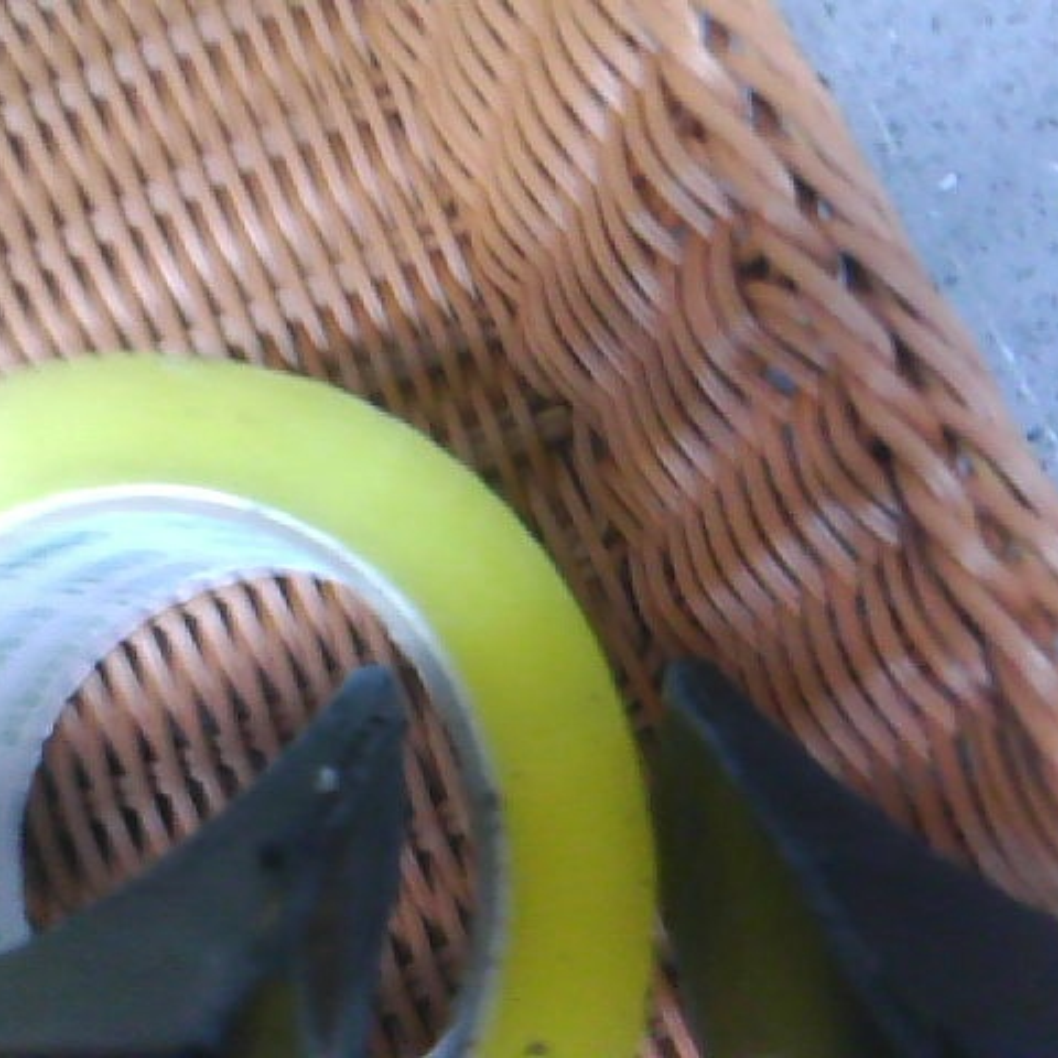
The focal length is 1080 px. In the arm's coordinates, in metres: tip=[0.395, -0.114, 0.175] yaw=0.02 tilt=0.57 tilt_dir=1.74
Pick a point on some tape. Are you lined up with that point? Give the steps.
Tape: pixel (82, 494)
Where the gripper would land: (518, 793)
Error right in the image ≈ -0.047 m
Error up in the image ≈ 0.030 m
Image right, in the arm's axes = (cos(yaw), sin(yaw)) = (cos(0.02), sin(0.02)) = (1.000, 0.020)
Image up, in the arm's axes = (-sin(yaw), cos(yaw)) = (-0.020, 1.000)
Move = error right × image right + error up × image up = -0.047 × (1.000, 0.020) + 0.030 × (-0.020, 1.000) = (-0.048, 0.029) m
New position = tip + move = (0.395, -0.114) + (-0.048, 0.029) = (0.347, -0.085) m
Length of the move = √((-0.048)² + 0.029²) = 0.056 m
Lined up (within 0.02 m)? 0.056 ≥ 0.02, so no
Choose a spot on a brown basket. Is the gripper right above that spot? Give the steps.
Brown basket: pixel (587, 232)
Where the gripper would land: (518, 793)
Error right in the image ≈ 0.005 m
Error up in the image ≈ 0.075 m
Image right, in the arm's axes = (cos(yaw), sin(yaw)) = (cos(0.02), sin(0.02)) = (1.000, 0.020)
Image up, in the arm's axes = (-sin(yaw), cos(yaw)) = (-0.020, 1.000)
Move = error right × image right + error up × image up = 0.005 × (1.000, 0.020) + 0.075 × (-0.020, 1.000) = (0.004, 0.075) m
New position = tip + move = (0.395, -0.114) + (0.004, 0.075) = (0.399, -0.039) m
Length of the move = √(0.004² + 0.075²) = 0.075 m
Lined up (within 0.02 m)? 0.075 ≥ 0.02, so no
